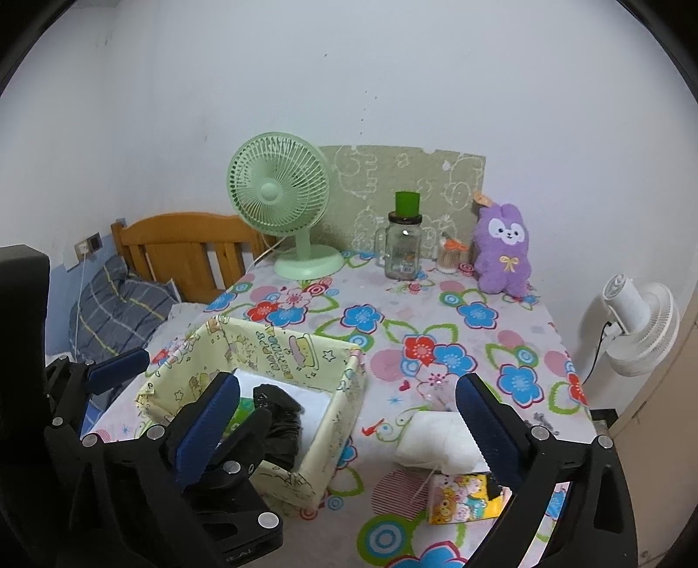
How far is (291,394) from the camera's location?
322 millimetres

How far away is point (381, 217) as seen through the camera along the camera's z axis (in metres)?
0.669

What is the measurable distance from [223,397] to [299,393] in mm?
242

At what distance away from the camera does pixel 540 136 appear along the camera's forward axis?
0.431 metres

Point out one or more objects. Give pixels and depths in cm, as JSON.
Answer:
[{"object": "white tissue pack", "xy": [434, 441], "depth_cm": 23.1}, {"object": "worktop", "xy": [436, 323], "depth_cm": 45.2}]

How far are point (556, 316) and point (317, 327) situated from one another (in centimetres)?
72.9

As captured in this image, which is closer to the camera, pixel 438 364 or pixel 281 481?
pixel 281 481

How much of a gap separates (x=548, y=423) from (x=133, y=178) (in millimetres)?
1457

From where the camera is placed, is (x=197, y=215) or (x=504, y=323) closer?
(x=504, y=323)

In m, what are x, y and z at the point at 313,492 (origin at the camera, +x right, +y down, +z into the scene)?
(-0.027, 0.152, 0.172)

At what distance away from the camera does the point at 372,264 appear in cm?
65.8

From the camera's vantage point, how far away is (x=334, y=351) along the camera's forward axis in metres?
0.279

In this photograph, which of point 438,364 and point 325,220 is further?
point 325,220

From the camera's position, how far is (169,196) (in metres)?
0.789

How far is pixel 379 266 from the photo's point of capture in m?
0.646

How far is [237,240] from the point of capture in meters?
0.774

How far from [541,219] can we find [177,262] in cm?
122.8

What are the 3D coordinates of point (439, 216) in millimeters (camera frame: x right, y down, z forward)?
(232, -209, 625)
